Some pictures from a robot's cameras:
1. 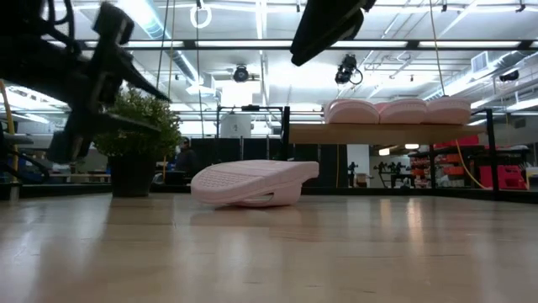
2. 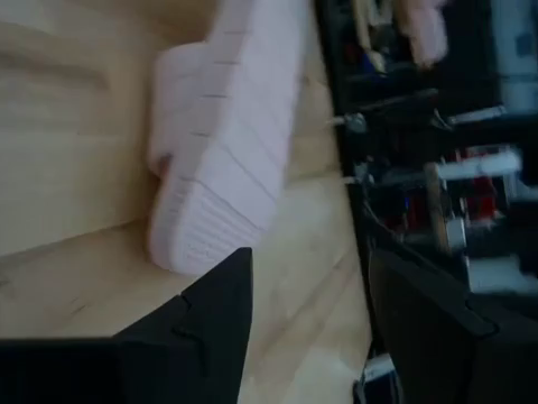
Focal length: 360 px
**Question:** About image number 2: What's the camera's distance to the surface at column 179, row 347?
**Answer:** Approximately 50 mm

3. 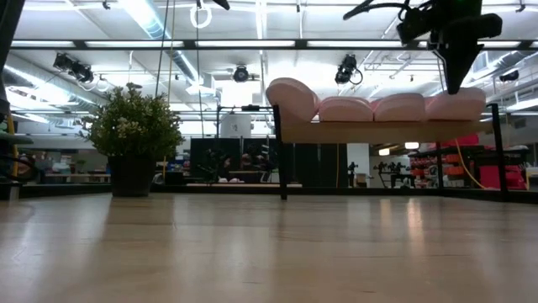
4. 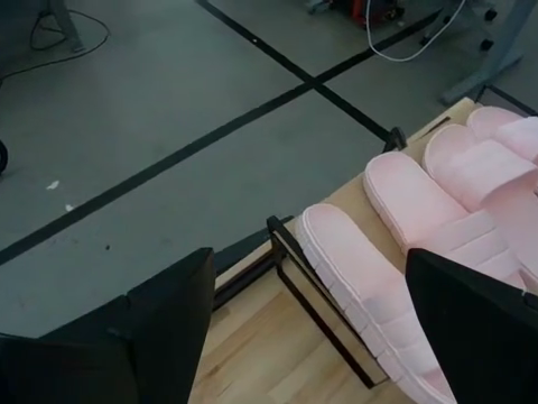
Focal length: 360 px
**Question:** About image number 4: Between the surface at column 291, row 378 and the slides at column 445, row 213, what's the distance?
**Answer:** Approximately 288 mm

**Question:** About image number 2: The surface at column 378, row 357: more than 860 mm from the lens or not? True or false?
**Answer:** False

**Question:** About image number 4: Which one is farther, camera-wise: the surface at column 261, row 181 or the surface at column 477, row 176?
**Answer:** The surface at column 261, row 181

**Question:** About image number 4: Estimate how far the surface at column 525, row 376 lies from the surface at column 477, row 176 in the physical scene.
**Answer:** Approximately 414 mm

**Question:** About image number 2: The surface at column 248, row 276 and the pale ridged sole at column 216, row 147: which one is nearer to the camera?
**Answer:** The surface at column 248, row 276

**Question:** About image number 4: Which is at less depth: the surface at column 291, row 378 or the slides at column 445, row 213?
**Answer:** The slides at column 445, row 213

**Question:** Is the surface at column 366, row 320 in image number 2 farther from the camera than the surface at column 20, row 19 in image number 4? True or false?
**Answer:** False

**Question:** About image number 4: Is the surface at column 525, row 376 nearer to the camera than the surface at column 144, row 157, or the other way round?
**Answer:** The surface at column 525, row 376

